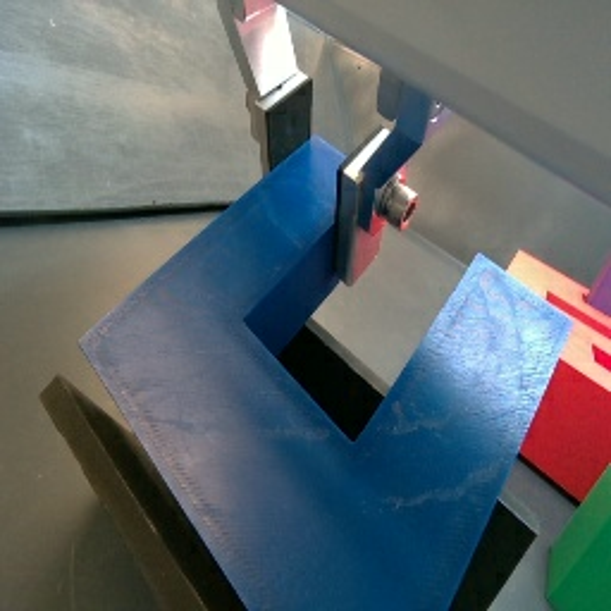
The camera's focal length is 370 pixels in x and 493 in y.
Input: From where this photo was taken, how far away is point (342, 65) (centimeters)?
Output: Estimated at 57.2 centimetres.
Input: From where this photo was taken, how far away is point (227, 497) (centimeters)?
Output: Estimated at 8.3 centimetres.
Input: From where this photo was taken, how far away is point (447, 583) (centimeters)?
Output: Estimated at 7.4 centimetres.
Input: From where this photo was taken, how far away is point (187, 208) (centimeters)?
Output: Estimated at 31.2 centimetres.
Input: From where this photo was taken, how far away is point (220, 416) (centimeters)?
Output: Estimated at 9.1 centimetres.
Input: From where this photo was taken, how far away is point (115, 122) (centimeters)?
Output: Estimated at 27.3 centimetres.
Input: Quick one: depth of point (106, 261) (centimeters)?
Output: Close to 22.4 centimetres.
Input: Please estimate how far point (220, 416) lies from point (106, 261). I need it in centimeters.
Output: My estimate is 16.9 centimetres.
